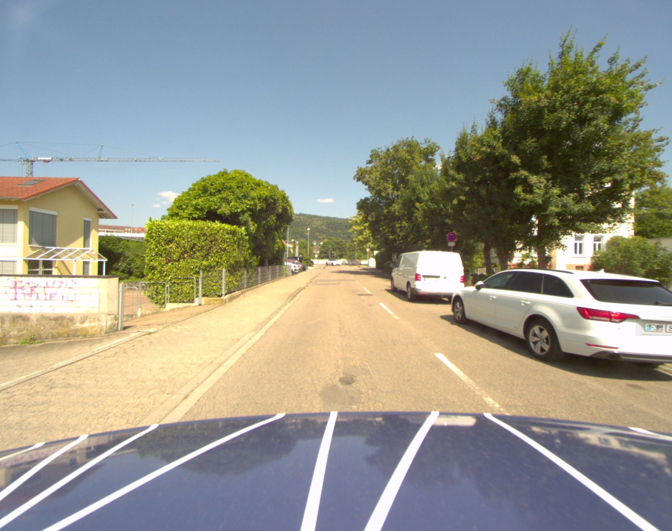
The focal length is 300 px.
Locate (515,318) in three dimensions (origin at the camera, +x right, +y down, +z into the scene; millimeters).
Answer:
(3148, 922, 5279)

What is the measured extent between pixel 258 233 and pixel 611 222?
1339 centimetres

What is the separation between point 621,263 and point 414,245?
2061cm

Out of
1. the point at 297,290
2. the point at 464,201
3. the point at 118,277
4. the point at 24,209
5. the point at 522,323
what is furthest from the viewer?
the point at 118,277

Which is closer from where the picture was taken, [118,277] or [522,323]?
[522,323]

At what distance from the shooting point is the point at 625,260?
2876cm

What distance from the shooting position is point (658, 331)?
3.69 m

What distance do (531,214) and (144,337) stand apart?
38.0 feet

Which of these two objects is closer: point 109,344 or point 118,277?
point 109,344

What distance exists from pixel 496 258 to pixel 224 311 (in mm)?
11515

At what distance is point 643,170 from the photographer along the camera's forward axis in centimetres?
926

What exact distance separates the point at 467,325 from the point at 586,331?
291cm

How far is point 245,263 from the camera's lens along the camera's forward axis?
12865 millimetres

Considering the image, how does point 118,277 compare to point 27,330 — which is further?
point 118,277

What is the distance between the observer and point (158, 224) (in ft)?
34.6

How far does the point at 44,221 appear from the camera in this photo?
1976 cm

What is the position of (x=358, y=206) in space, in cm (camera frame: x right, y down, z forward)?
(235, -630, 3190)

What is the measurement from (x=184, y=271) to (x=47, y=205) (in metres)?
17.7

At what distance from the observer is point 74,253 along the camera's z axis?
63.2ft

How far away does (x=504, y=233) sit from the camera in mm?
11572

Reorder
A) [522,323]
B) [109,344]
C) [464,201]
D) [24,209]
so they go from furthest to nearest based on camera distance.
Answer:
[24,209], [464,201], [109,344], [522,323]

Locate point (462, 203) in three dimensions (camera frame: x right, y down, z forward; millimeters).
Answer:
(5160, -2536, 12234)

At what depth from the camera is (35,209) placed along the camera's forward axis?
19122 millimetres
